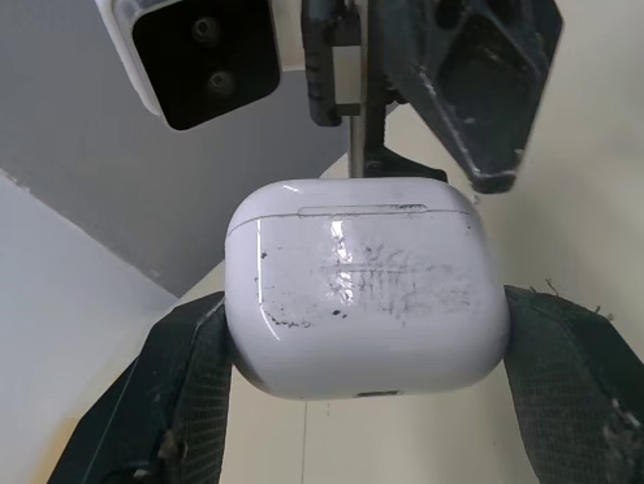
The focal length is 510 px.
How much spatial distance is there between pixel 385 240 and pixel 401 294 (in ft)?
0.037

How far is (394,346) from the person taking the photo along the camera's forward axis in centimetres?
8.4

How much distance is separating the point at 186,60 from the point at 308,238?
0.084 m

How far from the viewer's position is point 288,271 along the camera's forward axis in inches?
3.51

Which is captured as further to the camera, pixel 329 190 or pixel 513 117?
pixel 329 190

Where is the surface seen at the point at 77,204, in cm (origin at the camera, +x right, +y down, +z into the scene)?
(-38.7, -5.9, 81.2)

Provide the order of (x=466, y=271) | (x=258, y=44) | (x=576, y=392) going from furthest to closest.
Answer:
(x=258, y=44) → (x=466, y=271) → (x=576, y=392)

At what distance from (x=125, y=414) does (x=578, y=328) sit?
0.064 metres

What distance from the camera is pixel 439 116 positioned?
0.082 meters

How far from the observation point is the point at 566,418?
0.071 metres

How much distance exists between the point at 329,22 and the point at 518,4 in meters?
0.069

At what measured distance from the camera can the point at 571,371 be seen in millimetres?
70

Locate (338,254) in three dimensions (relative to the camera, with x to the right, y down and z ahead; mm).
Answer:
(3, 2, 91)

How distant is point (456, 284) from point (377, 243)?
1.5 centimetres

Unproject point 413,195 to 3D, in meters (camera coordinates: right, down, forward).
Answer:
(0.017, -0.009, 0.098)

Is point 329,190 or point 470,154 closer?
point 470,154

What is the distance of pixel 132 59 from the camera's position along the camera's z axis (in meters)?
0.145

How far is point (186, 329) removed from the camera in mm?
80

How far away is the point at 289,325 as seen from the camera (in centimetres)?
8.4

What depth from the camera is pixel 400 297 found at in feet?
0.283

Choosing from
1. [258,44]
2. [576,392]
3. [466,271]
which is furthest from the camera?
[258,44]

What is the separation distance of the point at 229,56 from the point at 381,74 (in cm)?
4.7

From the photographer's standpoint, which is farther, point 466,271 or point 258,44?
point 258,44
